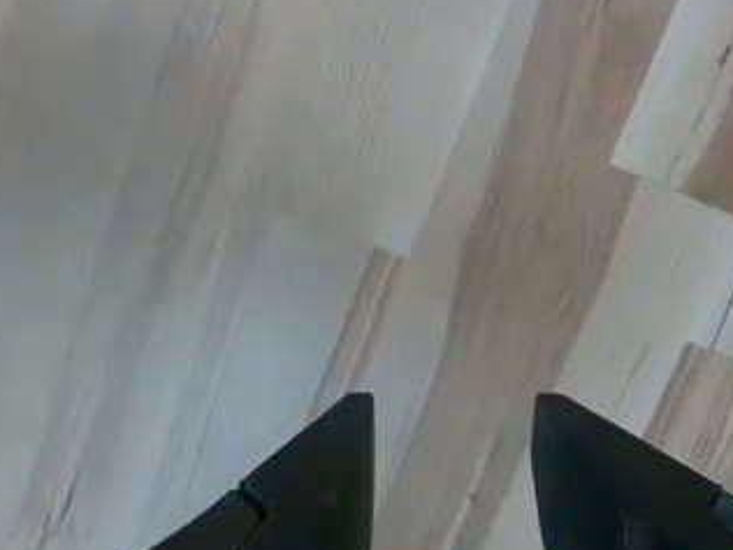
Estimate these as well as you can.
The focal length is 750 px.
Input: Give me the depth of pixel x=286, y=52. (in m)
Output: 0.221 metres
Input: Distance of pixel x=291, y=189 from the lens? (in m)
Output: 0.227 metres
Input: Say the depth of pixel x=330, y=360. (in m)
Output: 0.234 metres
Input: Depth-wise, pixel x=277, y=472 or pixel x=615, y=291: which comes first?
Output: pixel x=277, y=472
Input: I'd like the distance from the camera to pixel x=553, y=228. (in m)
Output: 0.224 metres
